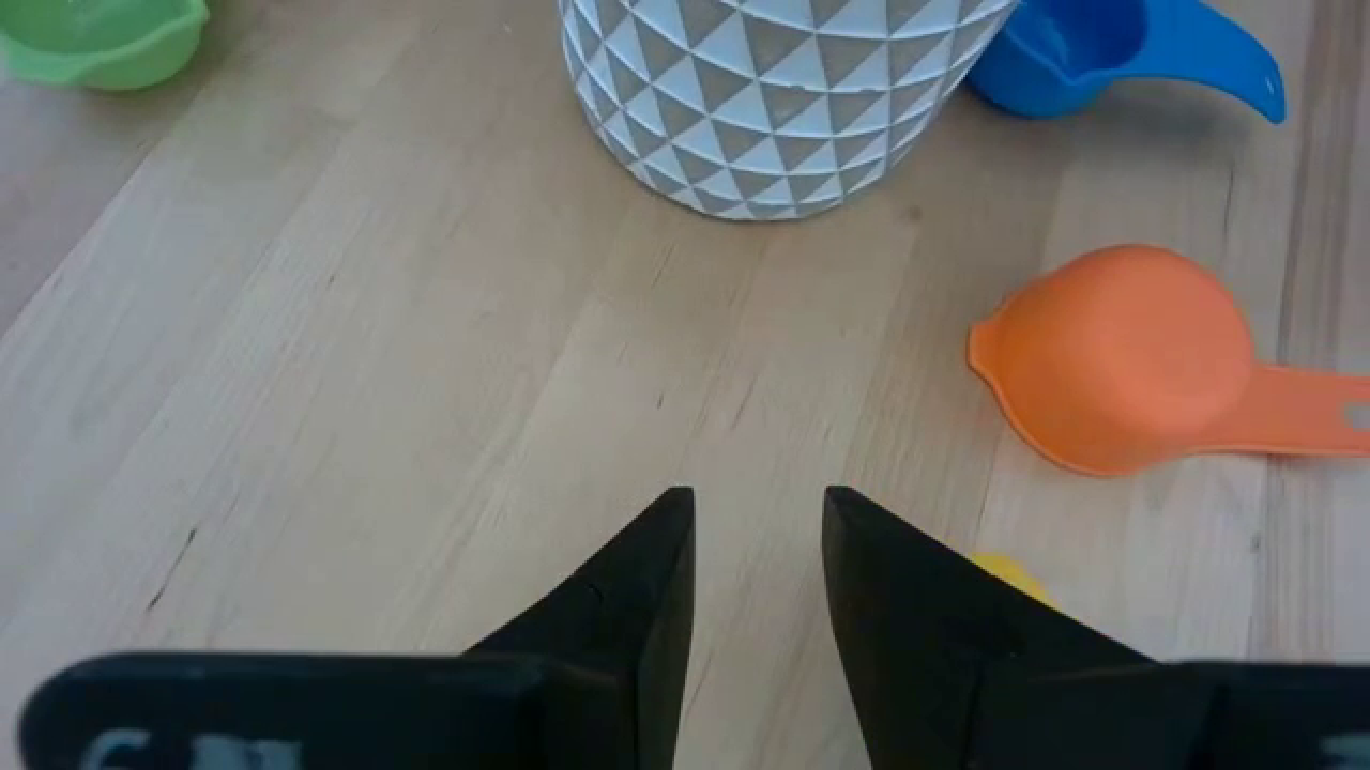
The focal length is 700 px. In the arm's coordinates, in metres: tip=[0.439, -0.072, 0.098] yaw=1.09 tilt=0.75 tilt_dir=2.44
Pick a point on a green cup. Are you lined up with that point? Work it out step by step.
Green cup: pixel (97, 43)
Where the gripper would land if it went straight down: (662, 580)
Offset right in the image ≈ -0.173 m
Offset up in the image ≈ 0.146 m
Image right, in the arm's axes = (cos(yaw), sin(yaw)) = (cos(1.09), sin(1.09)) = (0.462, 0.887)
Image up, in the arm's axes = (-sin(yaw), cos(yaw)) = (-0.887, 0.462)
Move = offset right × image right + offset up × image up = -0.173 × (0.462, 0.887) + 0.146 × (-0.887, 0.462) = (-0.209, -0.086) m
New position = tip + move = (0.439, -0.072) + (-0.209, -0.086) = (0.230, -0.158) m
Distance to move = √((-0.209)² + (-0.086)²) = 0.226 m
Lined up (within 0.02 m)? 0.226 ≥ 0.02, so no
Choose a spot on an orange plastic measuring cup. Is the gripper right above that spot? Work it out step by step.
Orange plastic measuring cup: pixel (1116, 362)
Where the gripper would land if it went straight down: (662, 580)
Offset right in the image ≈ 0.123 m
Offset up in the image ≈ 0.058 m
Image right, in the arm's axes = (cos(yaw), sin(yaw)) = (cos(1.09), sin(1.09)) = (0.462, 0.887)
Image up, in the arm's axes = (-sin(yaw), cos(yaw)) = (-0.887, 0.462)
Move = offset right × image right + offset up × image up = 0.123 × (0.462, 0.887) + 0.058 × (-0.887, 0.462) = (0.005, 0.136) m
New position = tip + move = (0.439, -0.072) + (0.005, 0.136) = (0.444, 0.064) m
Distance to move = √(0.005² + 0.136²) = 0.136 m
Lined up (within 0.02 m)? 0.136 ≥ 0.02, so no
